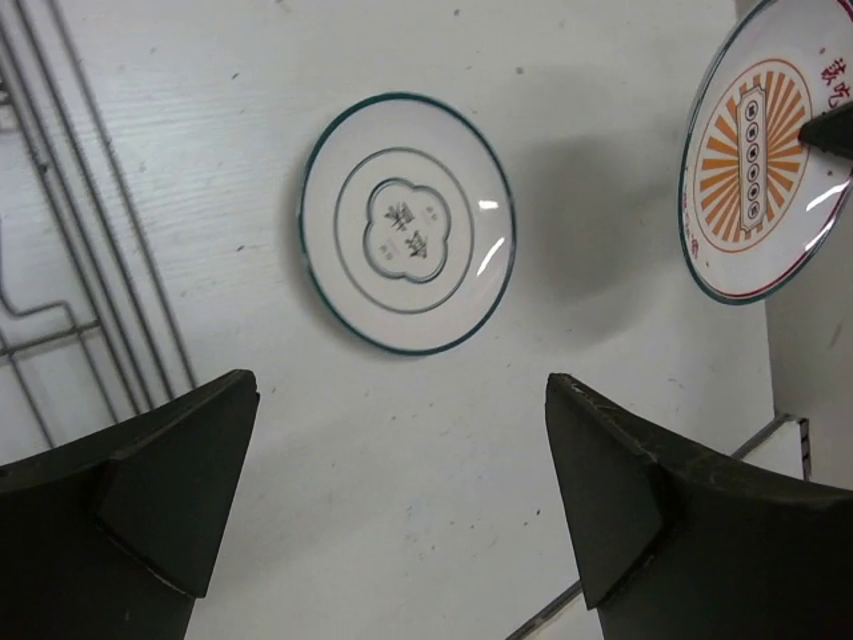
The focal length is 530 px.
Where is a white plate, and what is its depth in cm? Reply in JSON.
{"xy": [407, 219], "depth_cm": 38.1}
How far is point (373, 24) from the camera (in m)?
0.37
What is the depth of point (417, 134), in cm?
38.0
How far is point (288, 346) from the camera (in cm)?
34.4
